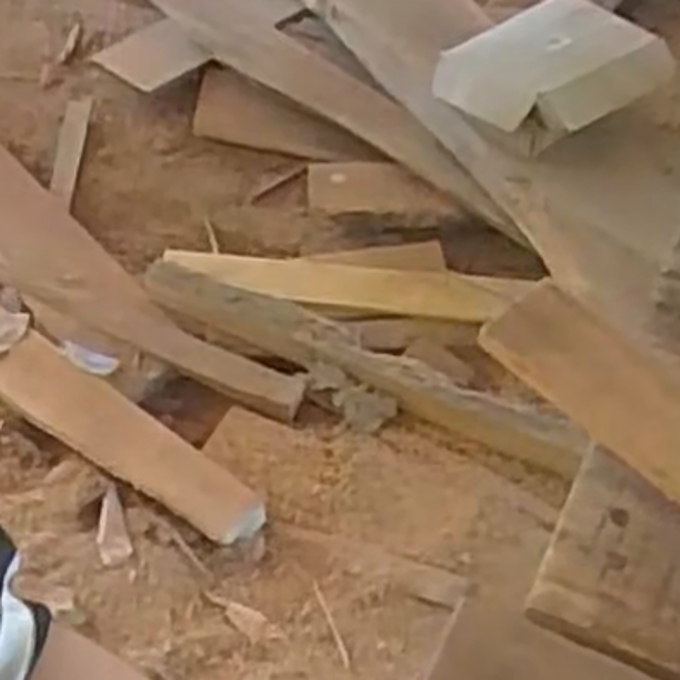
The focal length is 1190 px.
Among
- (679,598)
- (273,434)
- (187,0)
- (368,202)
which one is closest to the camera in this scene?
(679,598)

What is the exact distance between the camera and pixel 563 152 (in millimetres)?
1764

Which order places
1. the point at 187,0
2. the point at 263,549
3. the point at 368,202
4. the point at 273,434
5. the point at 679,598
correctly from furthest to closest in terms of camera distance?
the point at 187,0, the point at 368,202, the point at 273,434, the point at 263,549, the point at 679,598

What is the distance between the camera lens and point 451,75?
179.7 centimetres

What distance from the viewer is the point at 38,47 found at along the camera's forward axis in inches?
80.38

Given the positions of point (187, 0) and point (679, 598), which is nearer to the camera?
point (679, 598)

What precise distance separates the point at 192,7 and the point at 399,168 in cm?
52.7

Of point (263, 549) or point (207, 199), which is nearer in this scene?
point (263, 549)

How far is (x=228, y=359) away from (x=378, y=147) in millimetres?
453

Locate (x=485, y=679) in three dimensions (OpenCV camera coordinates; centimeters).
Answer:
(5.8, 13.6, 47.6)

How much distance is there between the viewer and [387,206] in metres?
1.856

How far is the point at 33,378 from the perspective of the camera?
5.110ft

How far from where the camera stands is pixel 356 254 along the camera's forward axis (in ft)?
5.994

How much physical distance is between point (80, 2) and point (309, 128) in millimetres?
561

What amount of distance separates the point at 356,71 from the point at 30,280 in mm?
650

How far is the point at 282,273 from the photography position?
70.53 inches

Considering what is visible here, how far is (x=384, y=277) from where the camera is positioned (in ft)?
5.812

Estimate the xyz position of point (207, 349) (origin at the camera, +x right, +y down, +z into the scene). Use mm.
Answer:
(-177, 13, 1612)

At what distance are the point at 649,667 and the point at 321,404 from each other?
1.126 meters

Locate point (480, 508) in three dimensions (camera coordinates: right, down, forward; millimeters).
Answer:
(178, 213, 1508)

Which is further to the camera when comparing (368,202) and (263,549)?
(368,202)

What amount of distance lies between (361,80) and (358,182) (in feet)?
0.647

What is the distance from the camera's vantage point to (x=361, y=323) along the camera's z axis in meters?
1.726
